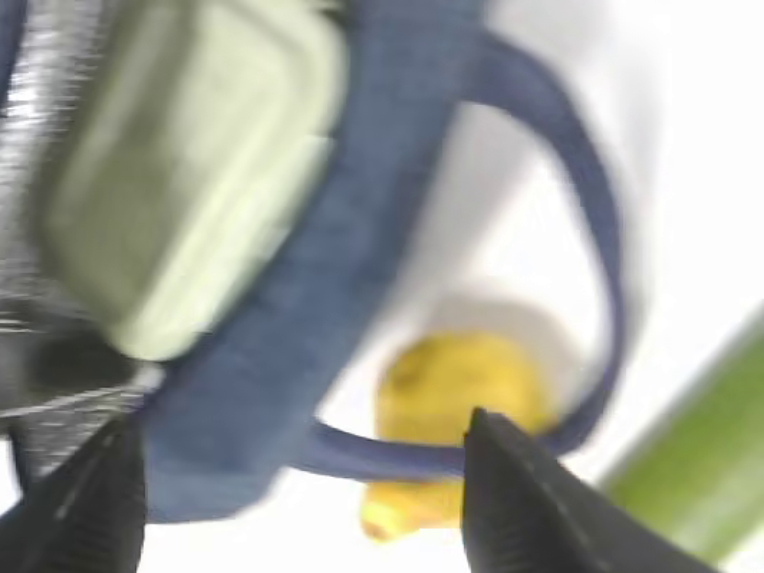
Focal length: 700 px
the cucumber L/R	Right
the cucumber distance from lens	23 cm
